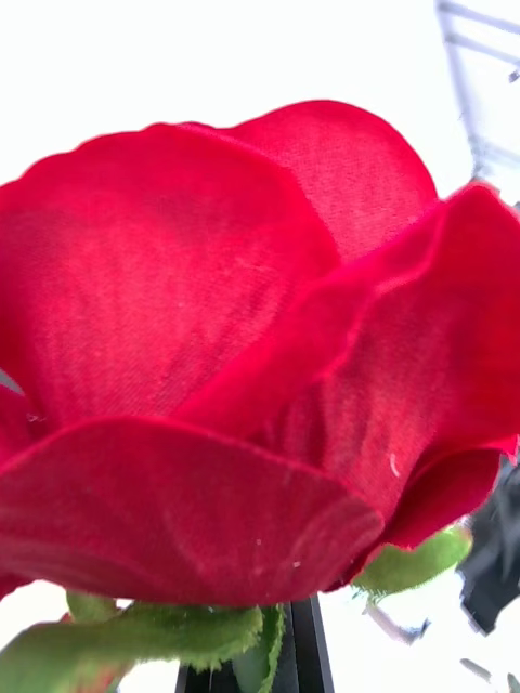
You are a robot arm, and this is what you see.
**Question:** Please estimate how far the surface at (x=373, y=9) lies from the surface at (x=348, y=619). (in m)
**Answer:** About 3.00 m.

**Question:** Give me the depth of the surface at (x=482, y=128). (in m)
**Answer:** About 4.19 m.

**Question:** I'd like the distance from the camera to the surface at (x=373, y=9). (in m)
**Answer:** About 2.40 m.

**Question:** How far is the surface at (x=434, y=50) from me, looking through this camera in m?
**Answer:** About 3.27 m.

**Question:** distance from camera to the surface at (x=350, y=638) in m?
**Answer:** About 0.54 m.

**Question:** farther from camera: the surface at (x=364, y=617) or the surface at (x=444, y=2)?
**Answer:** The surface at (x=444, y=2).

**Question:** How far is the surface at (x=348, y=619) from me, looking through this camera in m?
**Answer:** About 0.57 m.

